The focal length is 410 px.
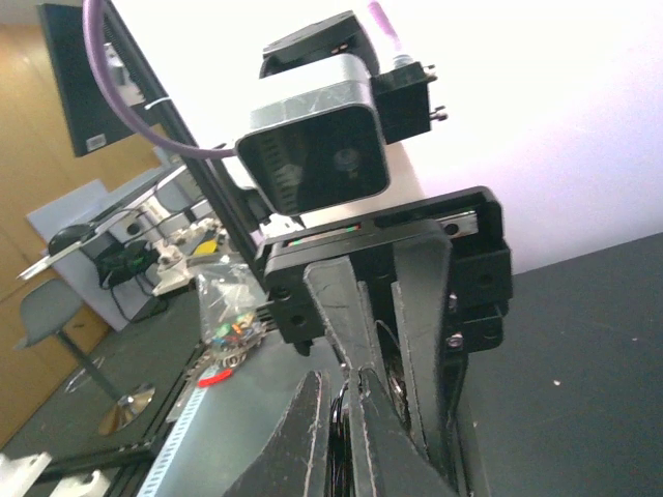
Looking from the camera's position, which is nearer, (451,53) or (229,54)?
(451,53)

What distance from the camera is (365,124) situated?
11.4 cm

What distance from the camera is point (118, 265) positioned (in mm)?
3478

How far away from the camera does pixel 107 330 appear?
3579mm

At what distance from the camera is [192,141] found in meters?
0.727

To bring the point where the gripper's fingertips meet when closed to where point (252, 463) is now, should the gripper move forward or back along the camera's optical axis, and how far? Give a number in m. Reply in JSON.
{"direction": "back", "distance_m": 0.041}

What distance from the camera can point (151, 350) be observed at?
300.4 cm

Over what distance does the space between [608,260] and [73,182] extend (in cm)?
406.4

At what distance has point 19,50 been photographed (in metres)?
3.425

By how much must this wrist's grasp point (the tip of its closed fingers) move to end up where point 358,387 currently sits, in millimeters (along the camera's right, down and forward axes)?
(4, -5, -14)

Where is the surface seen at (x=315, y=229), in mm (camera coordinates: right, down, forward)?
(-5, -9, 174)

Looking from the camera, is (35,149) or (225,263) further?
(35,149)

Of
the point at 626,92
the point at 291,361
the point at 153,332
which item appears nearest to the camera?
the point at 626,92

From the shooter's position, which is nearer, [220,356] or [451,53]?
[451,53]

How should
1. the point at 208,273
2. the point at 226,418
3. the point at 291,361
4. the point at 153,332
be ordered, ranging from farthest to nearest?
the point at 153,332 → the point at 208,273 → the point at 291,361 → the point at 226,418

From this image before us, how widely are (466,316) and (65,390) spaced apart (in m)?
3.718

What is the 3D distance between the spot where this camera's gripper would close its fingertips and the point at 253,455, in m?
0.041

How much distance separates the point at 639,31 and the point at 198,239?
4.004 ft

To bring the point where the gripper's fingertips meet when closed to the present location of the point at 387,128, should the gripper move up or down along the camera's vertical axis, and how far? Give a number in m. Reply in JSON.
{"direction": "up", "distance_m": 0.072}

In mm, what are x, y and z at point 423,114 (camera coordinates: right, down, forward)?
(30, -43, 127)

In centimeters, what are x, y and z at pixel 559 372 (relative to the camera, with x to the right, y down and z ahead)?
(29.5, 15.6, 51.0)

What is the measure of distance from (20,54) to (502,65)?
4257 mm

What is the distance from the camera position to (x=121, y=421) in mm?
2351

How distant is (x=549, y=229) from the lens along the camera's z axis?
73.0 centimetres

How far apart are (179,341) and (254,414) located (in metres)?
2.461

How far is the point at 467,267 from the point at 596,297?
543 millimetres

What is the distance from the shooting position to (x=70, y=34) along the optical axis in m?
0.623
